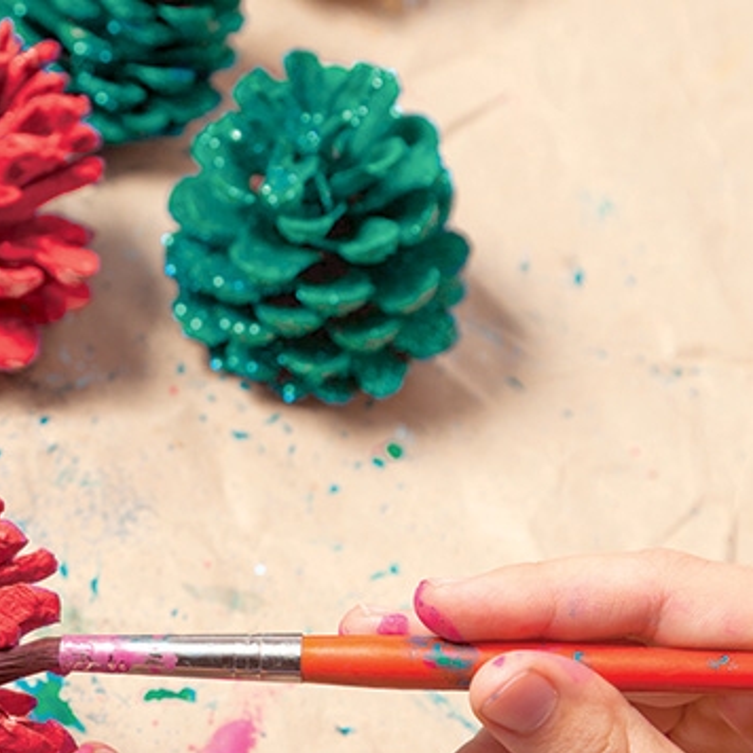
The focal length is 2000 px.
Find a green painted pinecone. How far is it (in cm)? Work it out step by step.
Location: (318, 233)
Edge pixels: (309, 56), (326, 402)
Span in the image = √((326 - 309)² + (402 - 56)²) = 346 px
Actual span ≈ 6.7 cm
Distance = focal length × actual span / span in the image = 2000 × 6.7 / 346 = 38.7 cm
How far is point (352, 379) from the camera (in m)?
0.40
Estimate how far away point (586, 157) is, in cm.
45.7
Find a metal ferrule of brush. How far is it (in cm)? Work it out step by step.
Location: (187, 656)
Edge pixels: (60, 652), (301, 658)
Span in the image = √((301 - 60)² + (658 - 652)²) = 241 px
Actual span ≈ 3.5 cm
Distance = focal length × actual span / span in the image = 2000 × 3.5 / 241 = 29.0 cm
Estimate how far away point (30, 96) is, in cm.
37.8
